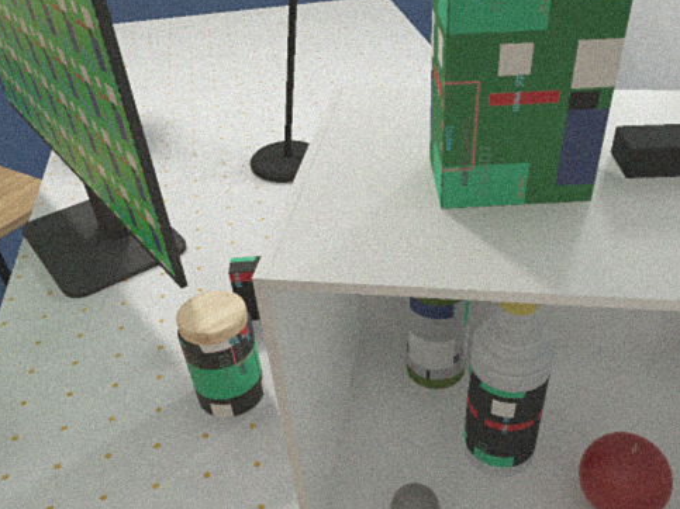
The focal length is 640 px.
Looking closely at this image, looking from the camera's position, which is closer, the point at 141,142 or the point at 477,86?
the point at 477,86

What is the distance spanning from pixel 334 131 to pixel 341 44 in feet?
3.634

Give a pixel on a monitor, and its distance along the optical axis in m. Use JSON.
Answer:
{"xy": [73, 111], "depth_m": 0.718}

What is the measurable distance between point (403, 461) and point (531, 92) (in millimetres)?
375

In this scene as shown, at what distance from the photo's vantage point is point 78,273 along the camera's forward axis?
863mm

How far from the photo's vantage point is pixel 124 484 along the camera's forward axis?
60.8cm

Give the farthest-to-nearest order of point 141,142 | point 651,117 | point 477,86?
point 141,142
point 651,117
point 477,86

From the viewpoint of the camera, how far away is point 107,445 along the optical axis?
2.121 ft

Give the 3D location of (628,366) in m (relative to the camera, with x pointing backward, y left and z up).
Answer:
(-0.666, -0.308, -0.119)

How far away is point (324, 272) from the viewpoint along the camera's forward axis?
1.171 ft

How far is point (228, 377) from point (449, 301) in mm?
224

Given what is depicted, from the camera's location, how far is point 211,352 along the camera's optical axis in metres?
0.599

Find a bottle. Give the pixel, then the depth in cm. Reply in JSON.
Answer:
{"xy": [507, 390], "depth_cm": 50.2}

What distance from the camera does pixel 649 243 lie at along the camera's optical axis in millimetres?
357

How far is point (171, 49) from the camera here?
156.1 centimetres

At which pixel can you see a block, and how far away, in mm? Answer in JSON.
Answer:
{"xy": [665, 151], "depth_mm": 400}

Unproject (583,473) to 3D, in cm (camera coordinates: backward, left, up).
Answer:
(-52.1, -20.4, -18.3)

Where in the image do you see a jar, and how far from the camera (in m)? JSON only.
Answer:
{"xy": [221, 353], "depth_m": 0.602}

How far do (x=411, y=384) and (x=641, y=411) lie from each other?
230 millimetres

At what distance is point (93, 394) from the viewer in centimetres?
70.3

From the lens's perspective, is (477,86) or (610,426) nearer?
(477,86)
